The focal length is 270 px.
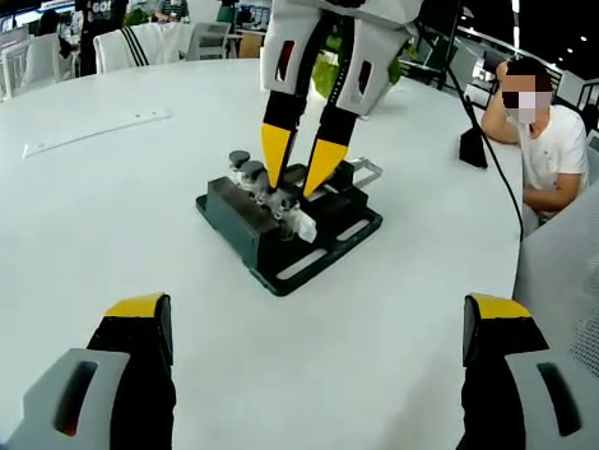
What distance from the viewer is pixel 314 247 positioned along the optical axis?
0.242 meters

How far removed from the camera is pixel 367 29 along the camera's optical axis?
122mm

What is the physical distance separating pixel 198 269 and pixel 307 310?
92 mm

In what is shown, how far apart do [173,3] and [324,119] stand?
4203 millimetres

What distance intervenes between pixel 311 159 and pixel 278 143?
0.96 inches

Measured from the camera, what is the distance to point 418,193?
0.353 m

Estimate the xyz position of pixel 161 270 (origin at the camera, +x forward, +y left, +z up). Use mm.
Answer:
(196, 111, -40)

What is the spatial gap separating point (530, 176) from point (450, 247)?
0.793 m

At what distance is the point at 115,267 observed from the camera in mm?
185

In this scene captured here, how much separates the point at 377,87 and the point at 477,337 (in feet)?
0.467

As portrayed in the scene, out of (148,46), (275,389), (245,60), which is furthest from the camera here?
(245,60)

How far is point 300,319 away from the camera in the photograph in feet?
0.619

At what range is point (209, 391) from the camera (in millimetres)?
136

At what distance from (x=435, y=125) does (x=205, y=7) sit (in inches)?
191.55

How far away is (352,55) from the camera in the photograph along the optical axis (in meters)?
0.134

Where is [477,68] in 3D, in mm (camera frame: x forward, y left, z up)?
(3763, -3532, 2958)

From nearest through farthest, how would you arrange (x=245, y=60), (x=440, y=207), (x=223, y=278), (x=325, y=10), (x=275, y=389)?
1. (x=325, y=10)
2. (x=275, y=389)
3. (x=223, y=278)
4. (x=440, y=207)
5. (x=245, y=60)

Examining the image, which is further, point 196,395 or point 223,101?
point 223,101

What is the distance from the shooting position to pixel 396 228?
0.935 feet

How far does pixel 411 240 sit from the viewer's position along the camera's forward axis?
272 mm

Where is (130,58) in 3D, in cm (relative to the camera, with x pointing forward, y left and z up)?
(72.5, 66.2, 59.8)

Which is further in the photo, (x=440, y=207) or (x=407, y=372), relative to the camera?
(x=440, y=207)
